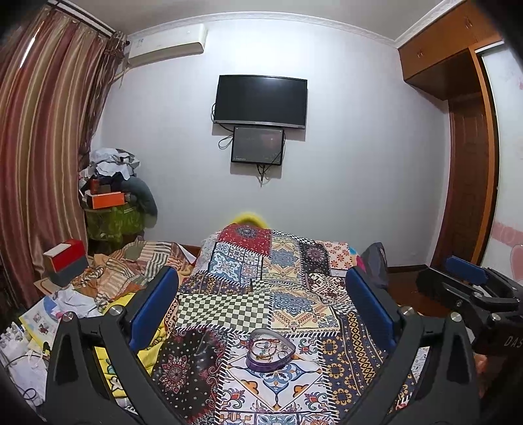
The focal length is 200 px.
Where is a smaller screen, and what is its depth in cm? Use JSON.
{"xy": [258, 145], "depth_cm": 151.9}
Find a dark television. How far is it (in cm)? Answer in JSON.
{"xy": [260, 101], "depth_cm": 145.3}
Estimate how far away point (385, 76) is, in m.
1.436
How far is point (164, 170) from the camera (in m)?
1.612
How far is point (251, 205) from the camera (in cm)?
167.6
